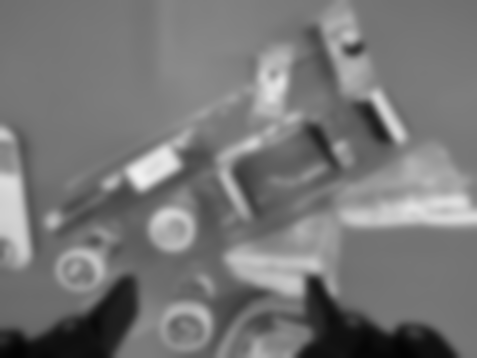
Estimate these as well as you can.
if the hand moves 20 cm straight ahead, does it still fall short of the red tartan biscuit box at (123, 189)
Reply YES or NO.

YES

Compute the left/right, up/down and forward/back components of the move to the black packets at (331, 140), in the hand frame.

12.1 cm to the right, 7.5 cm up, 21.9 cm forward

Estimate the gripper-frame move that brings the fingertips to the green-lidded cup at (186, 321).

5.2 cm to the left, 12.3 cm down, 14.4 cm forward

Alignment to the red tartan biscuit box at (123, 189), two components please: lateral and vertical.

15.8 cm to the left, 0.7 cm up

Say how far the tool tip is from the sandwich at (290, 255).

~16.6 cm

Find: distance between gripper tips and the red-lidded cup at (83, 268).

~28.8 cm

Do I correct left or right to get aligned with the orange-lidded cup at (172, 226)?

Left

